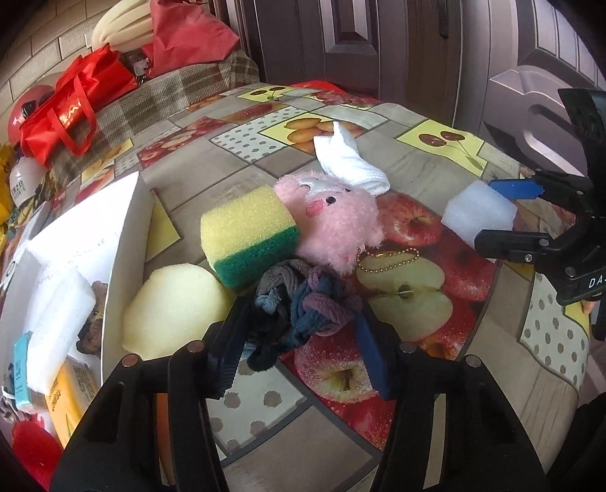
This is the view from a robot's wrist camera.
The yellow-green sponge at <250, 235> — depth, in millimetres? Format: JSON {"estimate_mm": 97}
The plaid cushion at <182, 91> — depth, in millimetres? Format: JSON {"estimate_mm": 513}
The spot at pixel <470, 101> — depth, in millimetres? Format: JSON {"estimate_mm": 351}
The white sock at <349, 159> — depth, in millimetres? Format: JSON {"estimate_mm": 173}
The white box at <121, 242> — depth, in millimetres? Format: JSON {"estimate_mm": 127}
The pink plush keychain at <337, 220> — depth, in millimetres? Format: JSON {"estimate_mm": 120}
